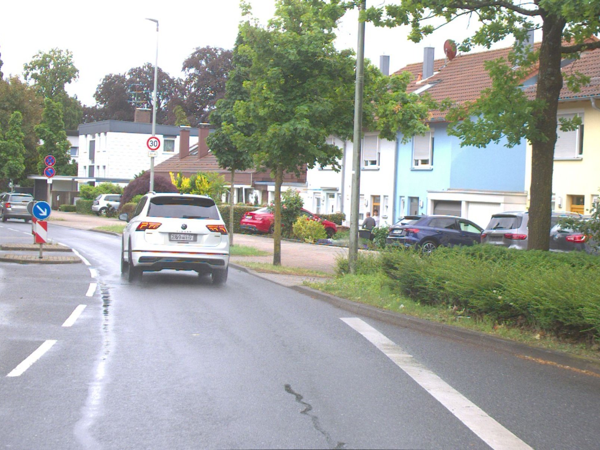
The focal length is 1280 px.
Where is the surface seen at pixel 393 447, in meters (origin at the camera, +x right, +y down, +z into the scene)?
(0.58, 1.36, 7.93)

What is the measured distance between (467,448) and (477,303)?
22.3 ft

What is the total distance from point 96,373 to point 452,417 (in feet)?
11.7

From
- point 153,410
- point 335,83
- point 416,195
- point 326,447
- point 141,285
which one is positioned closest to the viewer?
point 326,447

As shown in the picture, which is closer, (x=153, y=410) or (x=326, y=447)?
(x=326, y=447)

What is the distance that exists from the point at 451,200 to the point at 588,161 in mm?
8622

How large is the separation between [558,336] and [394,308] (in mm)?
3804

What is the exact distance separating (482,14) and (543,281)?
9.52 meters

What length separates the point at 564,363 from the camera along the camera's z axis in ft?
39.3

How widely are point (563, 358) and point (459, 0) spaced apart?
9235 mm

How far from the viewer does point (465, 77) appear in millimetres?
55135

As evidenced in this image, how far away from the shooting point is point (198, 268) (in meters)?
22.4

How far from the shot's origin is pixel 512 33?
755 inches

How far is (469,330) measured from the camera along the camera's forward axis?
14.1 metres

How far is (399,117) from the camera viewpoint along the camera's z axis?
30347 millimetres

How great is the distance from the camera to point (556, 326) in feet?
42.4

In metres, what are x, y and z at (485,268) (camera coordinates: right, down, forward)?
(2.18, 0.51, 15.13)

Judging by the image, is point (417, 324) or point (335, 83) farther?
point (335, 83)

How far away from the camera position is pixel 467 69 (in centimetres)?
5689

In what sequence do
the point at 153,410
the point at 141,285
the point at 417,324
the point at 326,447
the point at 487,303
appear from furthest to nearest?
the point at 141,285, the point at 417,324, the point at 487,303, the point at 153,410, the point at 326,447

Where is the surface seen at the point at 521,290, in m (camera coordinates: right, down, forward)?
(2.37, 0.70, 13.72)

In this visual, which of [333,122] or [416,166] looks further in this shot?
[416,166]

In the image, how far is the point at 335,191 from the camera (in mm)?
60739
